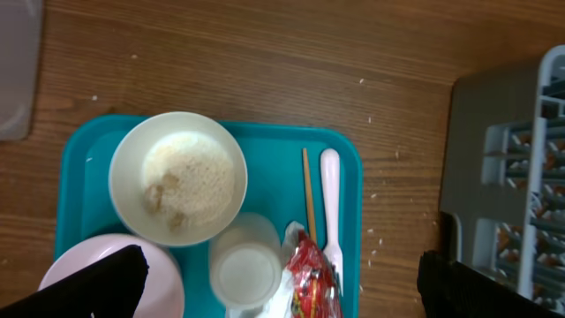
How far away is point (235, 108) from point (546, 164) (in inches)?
15.65

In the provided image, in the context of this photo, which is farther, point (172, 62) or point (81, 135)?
point (172, 62)

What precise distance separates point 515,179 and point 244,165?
25.2 centimetres

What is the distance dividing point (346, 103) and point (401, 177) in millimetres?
110

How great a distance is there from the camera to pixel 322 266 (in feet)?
0.906

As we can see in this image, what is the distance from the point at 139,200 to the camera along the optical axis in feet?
0.908

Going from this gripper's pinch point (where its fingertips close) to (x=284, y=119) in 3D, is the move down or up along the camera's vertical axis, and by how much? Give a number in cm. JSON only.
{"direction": "up", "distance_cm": 7.9}

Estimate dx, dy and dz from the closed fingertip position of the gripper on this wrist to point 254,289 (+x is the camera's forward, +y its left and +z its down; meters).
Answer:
(0.128, 0.021, 0.067)

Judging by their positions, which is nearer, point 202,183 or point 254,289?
point 254,289

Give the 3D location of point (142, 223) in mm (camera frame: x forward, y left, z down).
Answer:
(262, 129, 58)

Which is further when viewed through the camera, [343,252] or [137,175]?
[343,252]

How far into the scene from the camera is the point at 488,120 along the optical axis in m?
0.296

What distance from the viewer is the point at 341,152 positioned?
12.53 inches

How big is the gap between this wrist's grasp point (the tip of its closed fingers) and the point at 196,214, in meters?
0.207

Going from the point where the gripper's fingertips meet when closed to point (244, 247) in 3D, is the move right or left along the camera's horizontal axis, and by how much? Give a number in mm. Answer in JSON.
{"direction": "left", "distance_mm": 30}

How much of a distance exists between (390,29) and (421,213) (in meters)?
0.224

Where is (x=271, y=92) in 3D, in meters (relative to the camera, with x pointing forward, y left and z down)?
(0.320, 0.013, -0.075)

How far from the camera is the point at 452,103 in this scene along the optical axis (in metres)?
0.348

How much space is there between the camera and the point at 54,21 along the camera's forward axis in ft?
0.951

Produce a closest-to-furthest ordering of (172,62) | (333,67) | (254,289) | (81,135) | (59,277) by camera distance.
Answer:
(254,289) → (59,277) → (81,135) → (172,62) → (333,67)

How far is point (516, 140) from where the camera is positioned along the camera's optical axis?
10.56 inches

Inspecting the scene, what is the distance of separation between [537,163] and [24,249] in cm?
48.5

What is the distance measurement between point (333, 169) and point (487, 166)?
15.6 centimetres

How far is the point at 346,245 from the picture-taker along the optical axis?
0.319m

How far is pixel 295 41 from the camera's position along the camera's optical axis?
326 millimetres

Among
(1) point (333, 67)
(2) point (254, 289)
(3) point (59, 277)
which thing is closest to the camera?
(2) point (254, 289)

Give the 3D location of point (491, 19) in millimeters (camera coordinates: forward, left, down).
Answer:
(363, -266, -179)
